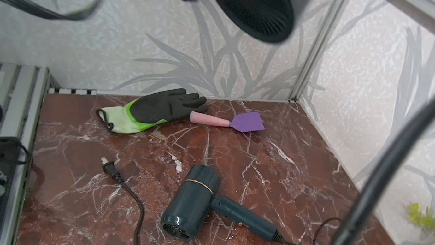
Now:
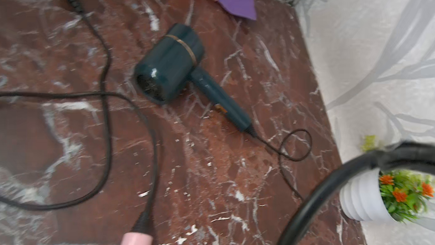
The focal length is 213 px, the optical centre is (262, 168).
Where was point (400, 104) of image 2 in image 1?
[434, 164]
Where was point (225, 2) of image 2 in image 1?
[235, 124]
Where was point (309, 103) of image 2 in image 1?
[333, 184]
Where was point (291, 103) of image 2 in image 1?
[315, 190]
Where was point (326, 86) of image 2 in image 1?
[347, 159]
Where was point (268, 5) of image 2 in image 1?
[273, 110]
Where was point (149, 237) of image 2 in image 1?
out of view
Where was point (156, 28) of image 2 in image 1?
[180, 170]
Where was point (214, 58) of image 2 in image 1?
[231, 176]
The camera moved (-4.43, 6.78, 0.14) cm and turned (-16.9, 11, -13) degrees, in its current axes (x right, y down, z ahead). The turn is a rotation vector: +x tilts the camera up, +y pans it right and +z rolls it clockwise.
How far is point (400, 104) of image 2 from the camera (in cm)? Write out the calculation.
Same point in image 1: (434, 164)
Lens distortion: small, but non-square pixels can throw off triangulation
Depth by eye ~ 53.7 cm
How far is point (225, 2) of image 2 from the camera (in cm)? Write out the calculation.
Same point in image 1: (235, 124)
Lens distortion: small, but non-square pixels can throw off triangulation
Depth by eye ~ 50.3 cm
